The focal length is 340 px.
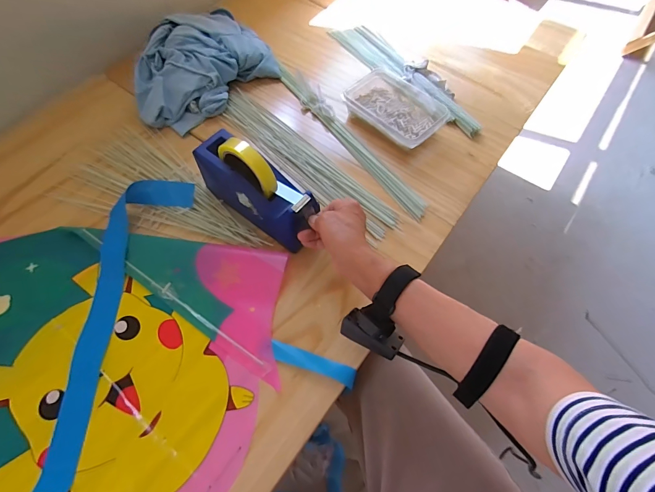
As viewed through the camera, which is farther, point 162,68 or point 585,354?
point 585,354

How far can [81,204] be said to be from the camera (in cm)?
58.3

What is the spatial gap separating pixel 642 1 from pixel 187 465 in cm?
262.5

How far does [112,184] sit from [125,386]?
0.347m

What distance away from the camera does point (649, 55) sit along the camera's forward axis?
1547mm

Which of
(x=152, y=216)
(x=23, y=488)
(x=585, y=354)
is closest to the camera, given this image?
(x=23, y=488)

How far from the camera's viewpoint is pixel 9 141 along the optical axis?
624 mm

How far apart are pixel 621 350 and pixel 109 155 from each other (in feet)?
4.399

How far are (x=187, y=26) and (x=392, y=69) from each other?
422 millimetres

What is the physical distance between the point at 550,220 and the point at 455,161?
744mm

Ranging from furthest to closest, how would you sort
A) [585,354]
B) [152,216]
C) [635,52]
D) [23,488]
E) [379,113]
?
[635,52], [585,354], [379,113], [152,216], [23,488]

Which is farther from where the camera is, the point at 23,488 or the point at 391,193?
the point at 391,193

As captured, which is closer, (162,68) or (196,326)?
(196,326)

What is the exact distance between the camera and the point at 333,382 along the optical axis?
44.8 centimetres

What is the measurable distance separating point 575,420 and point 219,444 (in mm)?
374

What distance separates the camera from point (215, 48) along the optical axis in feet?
2.189

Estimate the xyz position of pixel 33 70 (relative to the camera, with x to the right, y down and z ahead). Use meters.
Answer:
(-0.612, -0.365, 0.716)

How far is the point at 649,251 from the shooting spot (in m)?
1.131

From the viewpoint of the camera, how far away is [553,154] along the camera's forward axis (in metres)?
1.325

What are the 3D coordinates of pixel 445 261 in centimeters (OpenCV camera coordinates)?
(34.5, 4.4, 100.4)

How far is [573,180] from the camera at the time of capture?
122.3 cm

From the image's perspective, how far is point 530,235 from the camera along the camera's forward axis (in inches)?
46.17

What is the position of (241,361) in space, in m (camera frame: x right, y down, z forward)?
(-0.116, 0.157, 0.466)
